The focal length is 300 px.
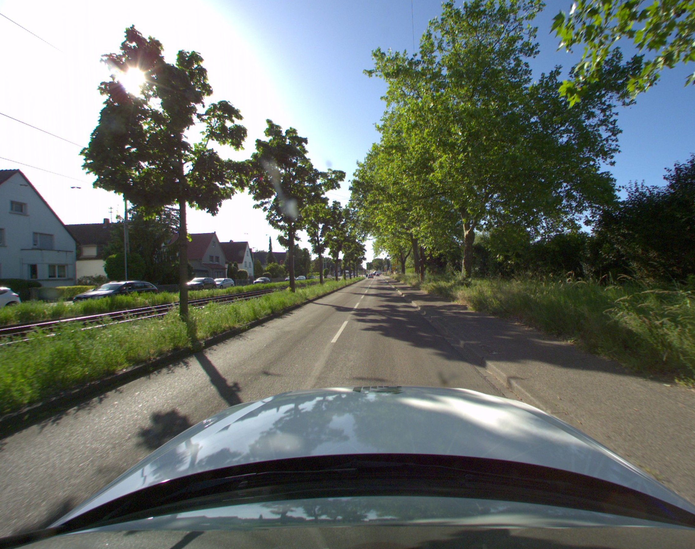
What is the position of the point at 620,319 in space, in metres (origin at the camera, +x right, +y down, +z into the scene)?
(4.01, 0.66, 4.04)

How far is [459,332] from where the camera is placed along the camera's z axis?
690 cm

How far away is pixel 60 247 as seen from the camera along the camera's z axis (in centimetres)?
3137

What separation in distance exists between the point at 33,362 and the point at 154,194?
397cm

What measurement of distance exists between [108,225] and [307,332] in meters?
47.3

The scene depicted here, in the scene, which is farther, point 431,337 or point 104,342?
point 431,337

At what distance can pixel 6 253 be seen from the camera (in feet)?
89.0

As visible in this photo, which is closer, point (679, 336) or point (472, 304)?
point (679, 336)

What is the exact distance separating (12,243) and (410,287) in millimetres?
33887

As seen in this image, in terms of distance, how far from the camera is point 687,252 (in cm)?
872

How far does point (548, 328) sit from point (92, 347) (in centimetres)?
824

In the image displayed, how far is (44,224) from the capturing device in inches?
1180

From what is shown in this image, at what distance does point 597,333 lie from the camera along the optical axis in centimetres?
468

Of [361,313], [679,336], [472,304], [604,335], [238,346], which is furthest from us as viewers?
[361,313]

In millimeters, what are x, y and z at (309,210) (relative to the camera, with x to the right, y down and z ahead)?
(-2568, -4385, 21043)

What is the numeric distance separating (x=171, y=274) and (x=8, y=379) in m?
36.4

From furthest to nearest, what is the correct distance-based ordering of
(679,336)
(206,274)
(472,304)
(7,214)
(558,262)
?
1. (206,274)
2. (7,214)
3. (558,262)
4. (472,304)
5. (679,336)

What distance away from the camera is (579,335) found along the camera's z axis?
16.5ft

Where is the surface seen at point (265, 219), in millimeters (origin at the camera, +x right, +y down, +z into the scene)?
(-4450, -3029, 17045)

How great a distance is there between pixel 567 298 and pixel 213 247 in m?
59.8

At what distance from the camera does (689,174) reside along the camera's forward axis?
8.72m

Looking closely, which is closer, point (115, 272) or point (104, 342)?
point (104, 342)

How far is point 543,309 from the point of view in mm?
6203
